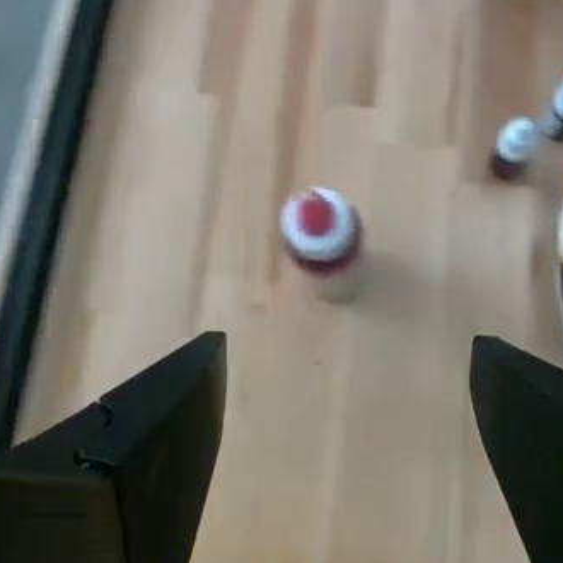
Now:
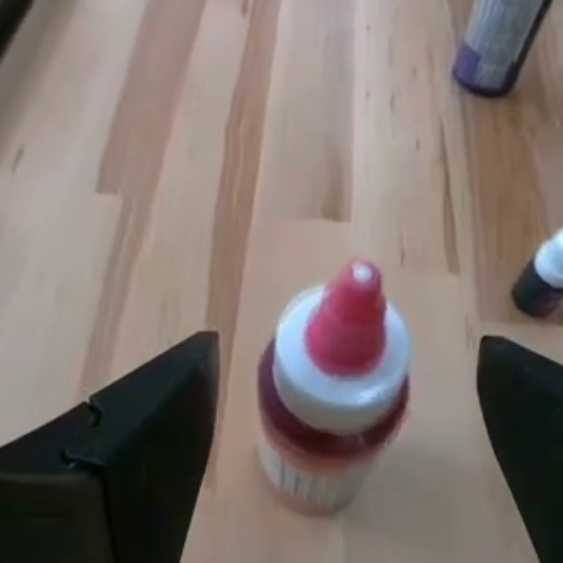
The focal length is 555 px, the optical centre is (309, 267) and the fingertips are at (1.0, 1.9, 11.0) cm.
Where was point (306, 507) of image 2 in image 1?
[324, 298]
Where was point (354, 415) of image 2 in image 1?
[327, 254]
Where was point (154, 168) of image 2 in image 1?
[236, 70]
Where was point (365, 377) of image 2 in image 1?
[330, 238]
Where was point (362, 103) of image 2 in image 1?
out of view
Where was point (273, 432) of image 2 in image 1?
[295, 261]
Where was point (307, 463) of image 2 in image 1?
[312, 275]
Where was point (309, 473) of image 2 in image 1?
[316, 279]
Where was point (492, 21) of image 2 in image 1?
out of view
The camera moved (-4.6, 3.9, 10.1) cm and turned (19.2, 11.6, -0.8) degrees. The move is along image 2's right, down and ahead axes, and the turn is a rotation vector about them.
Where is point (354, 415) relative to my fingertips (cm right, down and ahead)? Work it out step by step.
Match in image 1: (327, 254)
Lens distortion: small
Without the rotation = (327, 254) rotated by (-19.2, -11.6, 0.8) degrees = (209, 447)
Shift in x = 209 - 354 = -145 px
Pixels from centre = 209 - 309 = -100 px
Depth = (focal length * move right - pixels from centre * move ahead) / shift = (555 * (-4.6) - (-100) * 10.1) / (-145) = (-2553 - (-1010)) / (-145) = -1543 / (-145) = 10.6 cm
Right of the camera = (x - centre x) * depth / focal length = (354 - 309) * 10.6 / 555 = 0.9 cm
Down from the camera = (y - centre y) * depth / focal length = (415 - 267) * 10.6 / 555 = 2.8 cm
From the fingertips = (right, down, depth) - fingertips = (0.9, 2.8, 10.6) - (1.0, 1.9, 11.0) = (-0.1, 0.9, -0.4) cm
Between the fingers? yes
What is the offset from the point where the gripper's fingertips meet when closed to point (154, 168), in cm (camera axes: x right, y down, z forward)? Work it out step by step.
Match in image 1: (236, 70)
Lens distortion: small
Without the rotation = (236, 70) rotated by (-19.2, -11.6, 0.8) degrees = (126, 258)
Shift in y = 258 - 168 = 90 px
Pixels from centre = 258 - 267 = -9 px
Depth = (focal length * move down - pixels from centre * move ahead) / shift = (555 * 3.9 - (-9) * 10.1) / 90 = (2164.5 - (-90.9)) / 90 = 2255.4 / 90 = 25.1 cm
Right of the camera = (x - centre x) * depth / focal length = (154 - 309) * 25.1 / 555 = -7.0 cm
Down from the camera = (y - centre y) * depth / focal length = (168 - 267) * 25.1 / 555 = -4.5 cm
From the fingertips = (right, down, depth) - fingertips = (-7.0, -4.5, 25.1) - (1.0, 1.9, 11.0) = (-8.0, -6.4, 14.1) cm
Between the fingers? no
